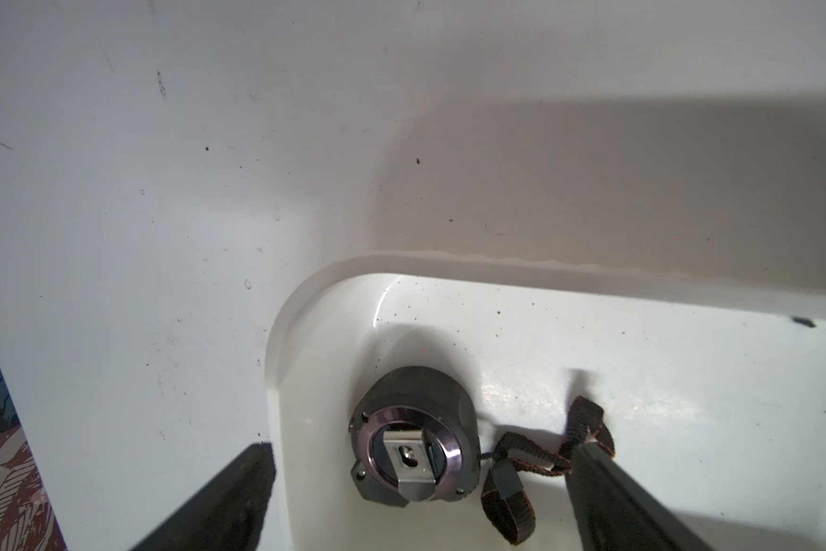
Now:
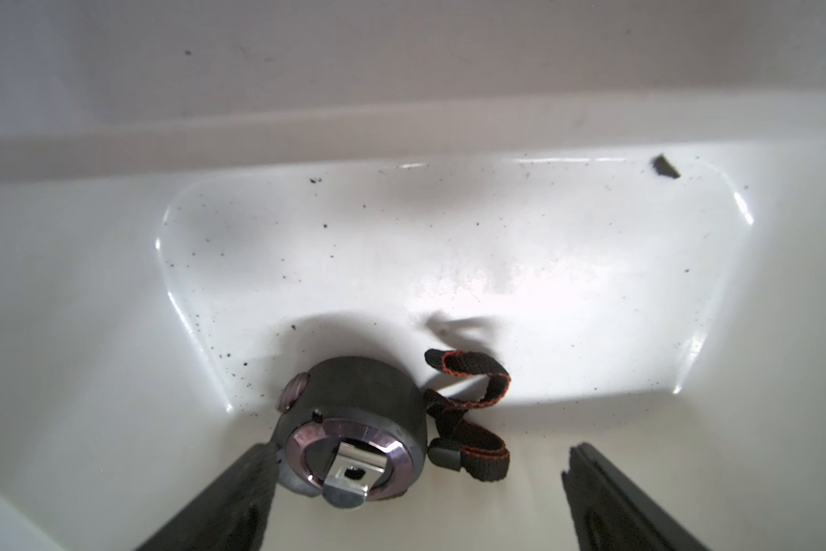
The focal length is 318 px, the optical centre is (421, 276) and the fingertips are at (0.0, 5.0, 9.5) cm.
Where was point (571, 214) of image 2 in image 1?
[709, 341]
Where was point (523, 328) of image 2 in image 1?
[651, 431]
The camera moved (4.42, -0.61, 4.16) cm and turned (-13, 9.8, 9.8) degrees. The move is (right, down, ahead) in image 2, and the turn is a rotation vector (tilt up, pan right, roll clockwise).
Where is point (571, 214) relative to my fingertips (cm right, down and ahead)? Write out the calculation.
Same point in image 1: (709, 341)
Lens distortion: small
Corrected for the turn = (709, 341) rotated by (13, -9.8, -9.8) degrees = (622, 226)
Parallax in x = 622 − 571 = 51 px
Pixels from centre = 622 − 421 = 201 px
Depth = (focal length × move right − pixels from centre × move ahead) ÷ parallax = (318 × 4.42 − 201 × 4.16) ÷ 51 = (1405.56 − 836.16) ÷ 51 = 569.4 ÷ 51 = 11.2 cm
Right of the camera ≈ 5.3 cm
Down from the camera ≈ -2.0 cm
From the fingertips = (right, down, depth) − fingertips = (5.3, -2.0, 11.2) − (0.0, 5.0, 9.5) = (5.3, -7.0, 1.7) cm
Between the fingers? no
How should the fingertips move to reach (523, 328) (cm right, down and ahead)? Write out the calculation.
Same point in image 1: (651, 431)
Lens distortion: small
Corrected for the turn = (651, 431) rotated by (13, -9.8, -9.8) degrees = (579, 309)
Parallax in x = 579 − 523 = 56 px
Pixels from centre = 579 − 421 = 158 px
Depth = (focal length × move right − pixels from centre × move ahead) ÷ parallax = (318 × 4.42 − 158 × 4.16) ÷ 56 = (1405.56 − 657.28) ÷ 56 = 748.28 ÷ 56 = 13.4 cm
Right of the camera = (x − centre x) × depth ÷ focal length = (523 − 421) × 13.4 ÷ 318 = 4.3 cm
Down from the camera = (y − centre y) × depth ÷ focal length = (328 − 276) × 13.4 ÷ 318 = 2.2 cm
From the fingertips = (right, down, depth) − fingertips = (4.3, 2.2, 13.4) − (0.0, 5.0, 9.5) = (4.3, -2.8, 3.9) cm
Between the fingers? no
